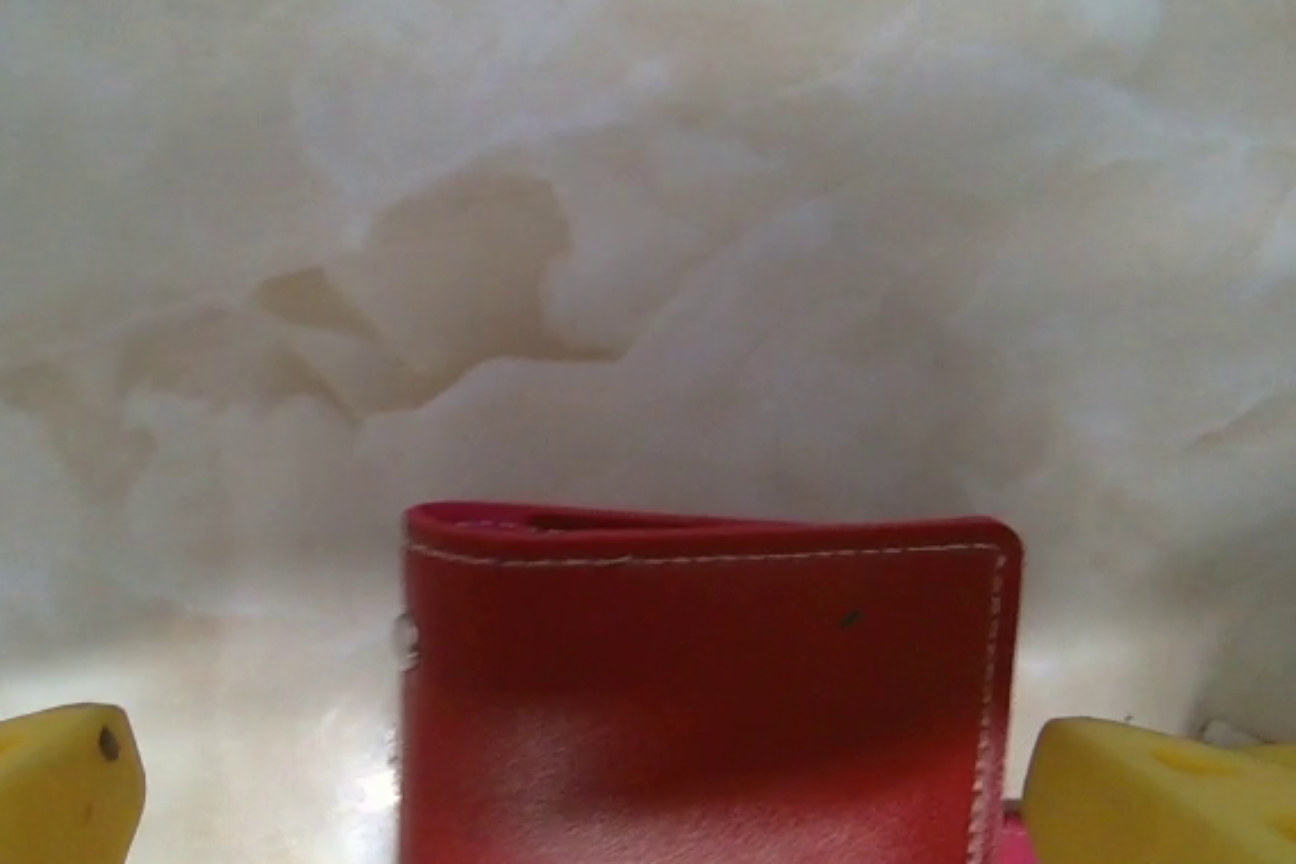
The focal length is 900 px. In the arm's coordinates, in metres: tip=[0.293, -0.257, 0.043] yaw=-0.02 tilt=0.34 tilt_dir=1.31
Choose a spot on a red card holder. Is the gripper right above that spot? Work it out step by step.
Red card holder: at (705, 742)
Going straight down, the gripper lands at: (576, 715)
Offset right in the image ≈ 0.016 m
Offset up in the image ≈ -0.004 m
Image right, in the arm's axes = (cos(yaw), sin(yaw)) = (cos(-0.02), sin(-0.02)) = (1.000, -0.020)
Image up, in the arm's axes = (-sin(yaw), cos(yaw)) = (0.020, 1.000)
Move = offset right * image right + offset up * image up = 0.016 * (1.000, -0.020) + (-0.004) * (0.020, 1.000) = (0.016, -0.004) m
Target = tip + move = (0.293, -0.257) + (0.016, -0.004) = (0.309, -0.261) m
Length of the move = sqrt(0.016^2 + (-0.004)^2) = 0.016 m
Lined up (within 0.02 m)? 0.016 < 0.02, so yes
